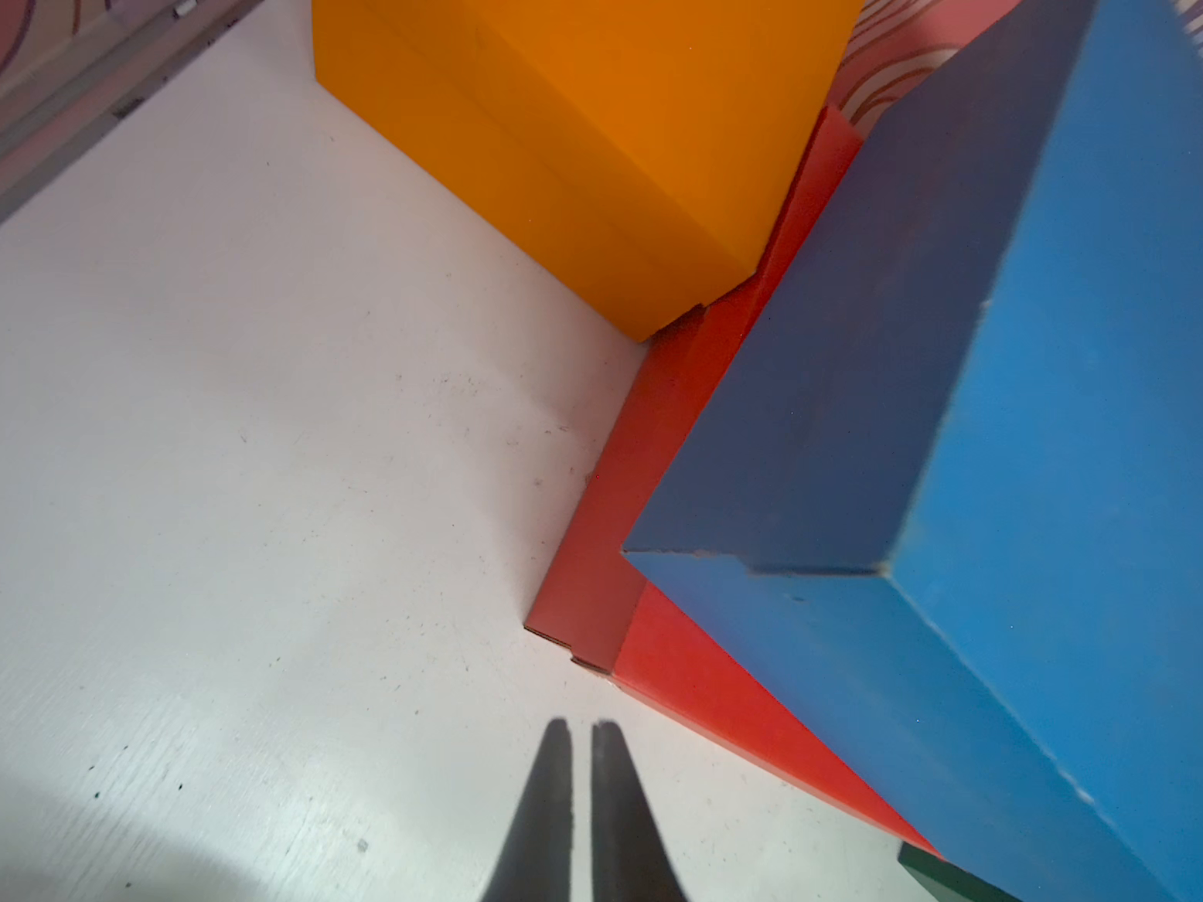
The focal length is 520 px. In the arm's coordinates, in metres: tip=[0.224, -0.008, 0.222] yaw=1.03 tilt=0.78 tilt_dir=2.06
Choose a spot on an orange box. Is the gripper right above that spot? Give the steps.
Orange box: pixel (612, 124)
Going straight down, the gripper lands at: (399, 623)
Gap right in the image ≈ 0.064 m
Gap up in the image ≈ 0.217 m
Image right, in the arm's axes = (cos(yaw), sin(yaw)) = (cos(1.03), sin(1.03)) = (0.515, 0.857)
Image up, in the arm's axes = (-sin(yaw), cos(yaw)) = (-0.857, 0.515)
Move = gap right × image right + gap up × image up = 0.064 × (0.515, 0.857) + 0.217 × (-0.857, 0.515) = (-0.153, 0.167) m
New position = tip + move = (0.224, -0.008) + (-0.153, 0.167) = (0.071, 0.159) m
Distance to move = √((-0.153)² + 0.167²) = 0.226 m
Lined up (within 0.02 m)? 0.226 ≥ 0.02, so no
